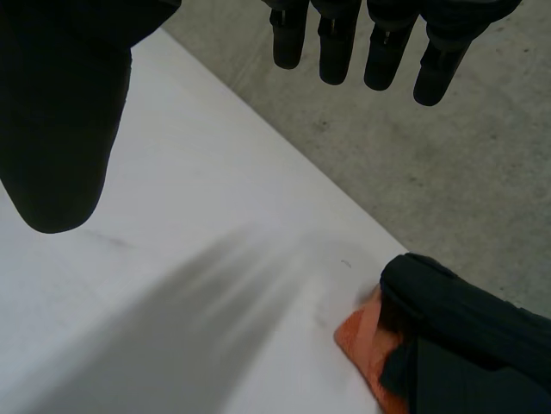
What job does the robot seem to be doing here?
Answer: Probably wiping a white tabletop
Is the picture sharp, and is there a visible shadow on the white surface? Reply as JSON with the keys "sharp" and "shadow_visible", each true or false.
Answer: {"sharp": false, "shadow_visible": true}
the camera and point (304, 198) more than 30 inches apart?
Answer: no
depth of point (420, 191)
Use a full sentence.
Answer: The camera sees point (420, 191) at a depth of 25.1 inches.
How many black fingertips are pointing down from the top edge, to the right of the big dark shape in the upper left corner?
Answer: There are four black fingertips there.
